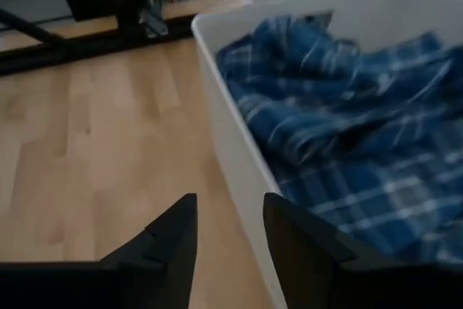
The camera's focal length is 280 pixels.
the plaid cloth @ [339, 136] left-right relation to gripper: Right.
camera depth of the plaid cloth @ [339, 136]: 7.7 in.
